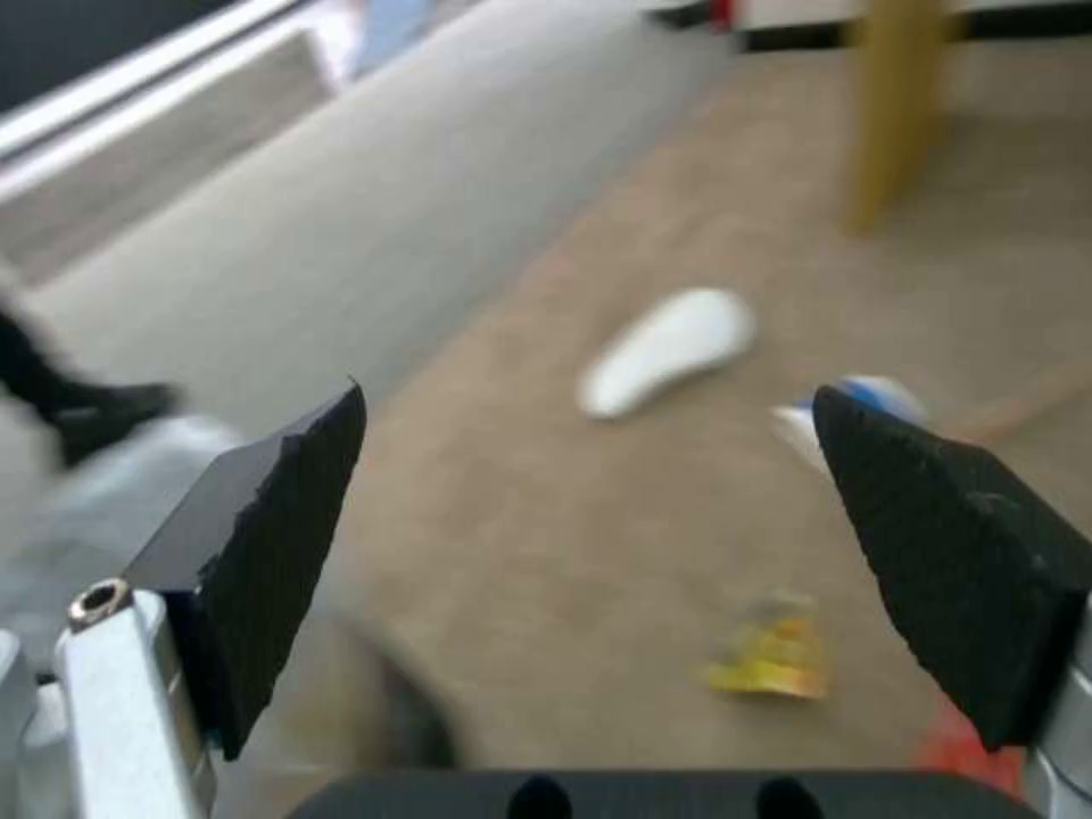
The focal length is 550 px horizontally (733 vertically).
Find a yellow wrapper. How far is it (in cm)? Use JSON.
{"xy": [768, 660], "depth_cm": 50.0}
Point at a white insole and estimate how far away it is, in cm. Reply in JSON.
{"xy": [671, 346], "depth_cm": 79.2}
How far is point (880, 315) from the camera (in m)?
0.765
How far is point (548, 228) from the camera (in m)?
1.243
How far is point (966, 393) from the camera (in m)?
0.647
